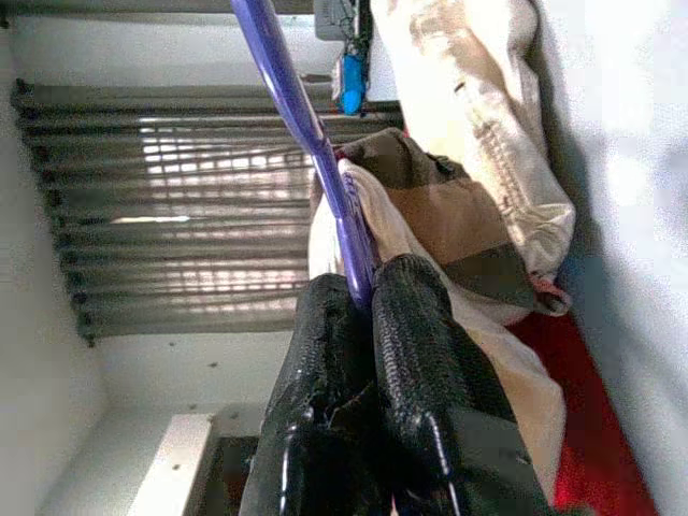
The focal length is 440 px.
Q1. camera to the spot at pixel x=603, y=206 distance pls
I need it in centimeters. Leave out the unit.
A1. 25.6

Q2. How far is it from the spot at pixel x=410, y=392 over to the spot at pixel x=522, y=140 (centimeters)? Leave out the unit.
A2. 26.3

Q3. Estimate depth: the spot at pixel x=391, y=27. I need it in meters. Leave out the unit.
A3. 0.410

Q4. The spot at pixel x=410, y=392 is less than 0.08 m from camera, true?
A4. yep

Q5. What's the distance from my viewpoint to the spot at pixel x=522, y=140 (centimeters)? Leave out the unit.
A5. 28.2

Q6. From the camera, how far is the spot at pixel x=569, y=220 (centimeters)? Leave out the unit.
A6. 26.2

